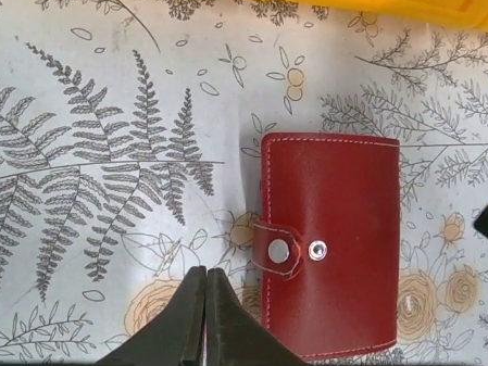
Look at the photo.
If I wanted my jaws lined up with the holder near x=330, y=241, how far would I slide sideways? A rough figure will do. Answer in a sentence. Measured left/right from the fingertips, the holder near x=330, y=241 sits 55 mm to the right.
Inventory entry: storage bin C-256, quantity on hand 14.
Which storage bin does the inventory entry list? The entry lists storage bin C-256.
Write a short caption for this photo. A closed red case with pale stitching lies on a surface printed with ferns and flowers.
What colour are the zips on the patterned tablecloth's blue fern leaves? No zips, and the ferns are dark grey, not blue.
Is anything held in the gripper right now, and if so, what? No, the dark gripper fingers aren't holding anything.
